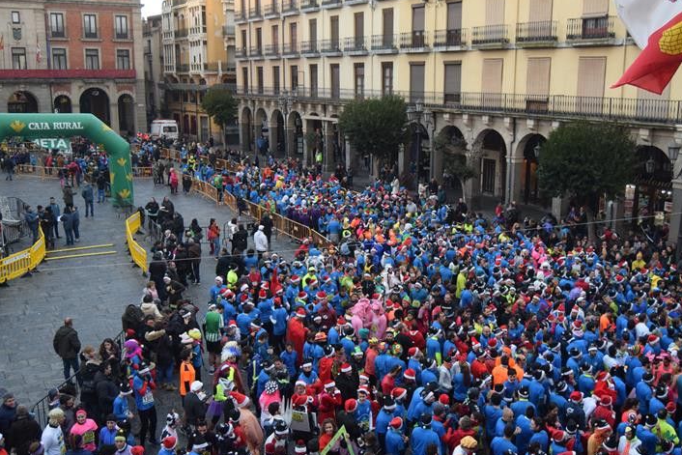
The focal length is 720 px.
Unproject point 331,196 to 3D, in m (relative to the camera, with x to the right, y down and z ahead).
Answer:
(-0.35, -1.19, 27.55)

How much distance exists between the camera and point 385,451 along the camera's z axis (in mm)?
10485

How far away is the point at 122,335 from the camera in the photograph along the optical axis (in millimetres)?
16300

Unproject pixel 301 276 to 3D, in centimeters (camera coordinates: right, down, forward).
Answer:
(-94, 120, 1741)

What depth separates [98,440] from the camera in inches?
404

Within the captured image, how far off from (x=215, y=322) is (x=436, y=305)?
4583 mm

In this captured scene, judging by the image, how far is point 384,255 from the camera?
1957 centimetres

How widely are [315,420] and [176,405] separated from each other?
383 cm

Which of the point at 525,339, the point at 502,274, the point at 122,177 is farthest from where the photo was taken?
the point at 122,177

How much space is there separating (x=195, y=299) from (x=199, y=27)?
49054 mm

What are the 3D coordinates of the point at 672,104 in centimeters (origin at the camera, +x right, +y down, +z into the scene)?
(1187, -439, 2514)

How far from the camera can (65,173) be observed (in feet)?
117

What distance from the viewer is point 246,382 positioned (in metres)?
14.4

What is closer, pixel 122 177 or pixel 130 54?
pixel 122 177

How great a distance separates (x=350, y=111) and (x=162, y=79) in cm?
4439

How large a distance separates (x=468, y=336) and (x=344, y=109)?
25882 mm

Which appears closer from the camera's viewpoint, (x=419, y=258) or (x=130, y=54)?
(x=419, y=258)

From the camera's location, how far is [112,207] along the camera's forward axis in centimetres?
3281

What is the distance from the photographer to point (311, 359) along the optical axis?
12597 mm

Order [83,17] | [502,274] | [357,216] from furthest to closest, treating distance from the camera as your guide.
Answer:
[83,17]
[357,216]
[502,274]

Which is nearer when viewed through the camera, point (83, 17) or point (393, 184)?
point (393, 184)

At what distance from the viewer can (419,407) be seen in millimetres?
10266

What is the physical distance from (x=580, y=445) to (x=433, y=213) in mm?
15551
